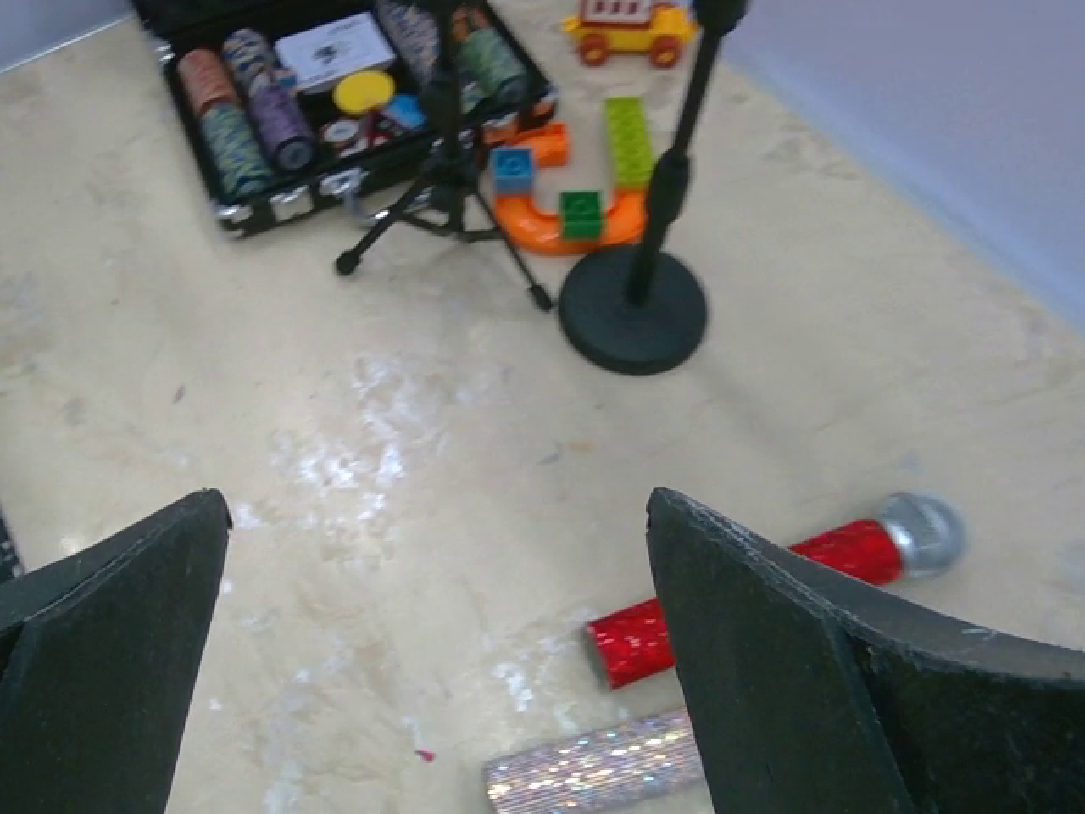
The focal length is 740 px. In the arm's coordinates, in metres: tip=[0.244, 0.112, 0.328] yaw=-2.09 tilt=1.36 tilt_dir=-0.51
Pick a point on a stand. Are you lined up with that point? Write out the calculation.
Stand: at (634, 301)
Spot straight below the gripper: (465, 752)
Error right in the image ≈ 0.127 m
Error up in the image ≈ 0.291 m
Image right, in the arm's axes = (cos(yaw), sin(yaw)) = (cos(-2.09), sin(-2.09)) = (-0.496, -0.868)
Image up, in the arm's axes = (-sin(yaw), cos(yaw)) = (0.868, -0.496)
Move = error right × image right + error up × image up = 0.127 × (-0.496, -0.868) + 0.291 × (0.868, -0.496) = (0.190, -0.255) m
New position = tip + move = (0.244, 0.112) + (0.190, -0.255) = (0.434, -0.143) m
Length of the move = √(0.190² + (-0.255)²) = 0.318 m
Lined up (within 0.02 m)? 0.318 ≥ 0.02, so no
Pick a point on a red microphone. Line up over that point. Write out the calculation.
Red microphone: at (904, 543)
Spot straight below the gripper: (465, 752)
Error right in the image ≈ 0.253 m
Error up in the image ≈ 0.101 m
Image right, in the arm's axes = (cos(yaw), sin(yaw)) = (cos(-2.09), sin(-2.09)) = (-0.496, -0.868)
Image up, in the arm's axes = (-sin(yaw), cos(yaw)) = (0.868, -0.496)
Move = error right × image right + error up × image up = 0.253 × (-0.496, -0.868) + 0.101 × (0.868, -0.496) = (-0.038, -0.270) m
New position = tip + move = (0.244, 0.112) + (-0.038, -0.270) = (0.206, -0.158) m
Length of the move = √((-0.038)² + (-0.270)²) = 0.273 m
Already lined up (within 0.02 m)? 0.273 ≥ 0.02, so no
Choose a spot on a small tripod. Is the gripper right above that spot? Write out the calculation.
Small tripod: at (450, 168)
Spot straight below the gripper: (465, 752)
Error right in the image ≈ -0.003 m
Error up in the image ≈ 0.345 m
Image right, in the arm's axes = (cos(yaw), sin(yaw)) = (cos(-2.09), sin(-2.09)) = (-0.496, -0.868)
Image up, in the arm's axes = (-sin(yaw), cos(yaw)) = (0.868, -0.496)
Move = error right × image right + error up × image up = -0.003 × (-0.496, -0.868) + 0.345 × (0.868, -0.496) = (0.301, -0.169) m
New position = tip + move = (0.244, 0.112) + (0.301, -0.169) = (0.545, -0.057) m
Length of the move = √(0.301² + (-0.169)²) = 0.345 m
Lined up (within 0.02 m)? 0.345 ≥ 0.02, so no
